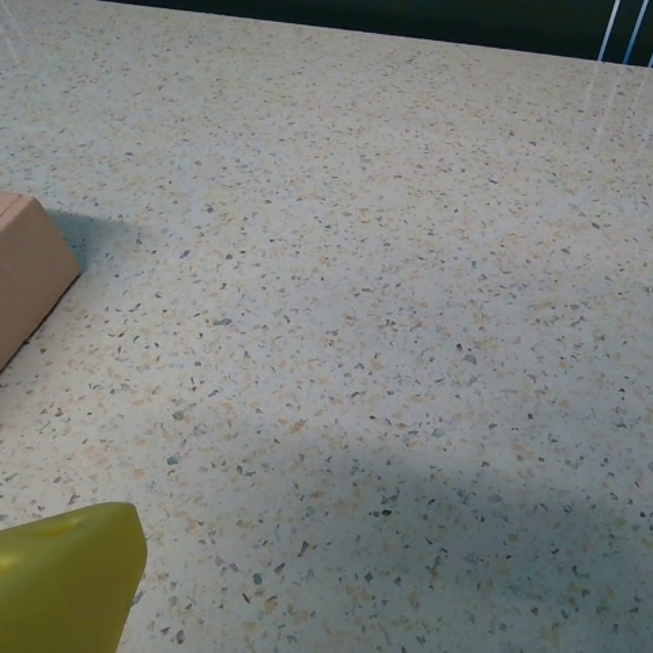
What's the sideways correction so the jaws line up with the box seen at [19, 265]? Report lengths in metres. 0.144 to the left
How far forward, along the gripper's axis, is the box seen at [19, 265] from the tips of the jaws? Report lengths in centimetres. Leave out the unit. 11.9
